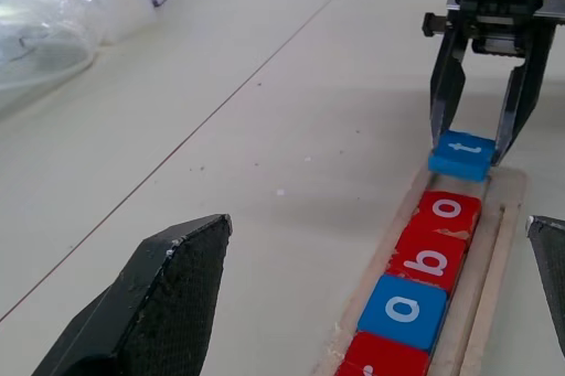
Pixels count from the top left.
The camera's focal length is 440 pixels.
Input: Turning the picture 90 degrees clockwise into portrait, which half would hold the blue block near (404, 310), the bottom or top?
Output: bottom
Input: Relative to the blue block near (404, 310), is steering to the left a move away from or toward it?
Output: away from
